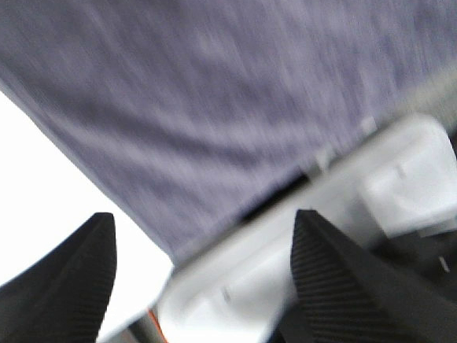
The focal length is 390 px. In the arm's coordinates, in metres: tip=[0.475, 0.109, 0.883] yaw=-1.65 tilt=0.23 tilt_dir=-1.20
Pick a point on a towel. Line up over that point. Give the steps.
Towel: pixel (213, 83)
Where the gripper would land: (153, 122)
Offset right in the picture: about 0.042 m
Offset up in the picture: about 0.027 m
Picture right, in the arm's axes = (cos(yaw), sin(yaw)) = (cos(-1.65), sin(-1.65)) = (-0.079, -0.997)
Picture up, in the arm's axes = (-sin(yaw), cos(yaw)) = (0.997, -0.079)
Move = offset right * picture right + offset up * picture up = 0.042 * (-0.079, -0.997) + 0.027 * (0.997, -0.079) = (0.024, -0.044) m
New position = tip + move = (0.475, 0.109) + (0.024, -0.044) = (0.499, 0.065) m
Length of the move = sqrt(0.024^2 + (-0.044)^2) = 0.050 m
Already lined up (within 0.02 m)? 0.050 >= 0.02, so no
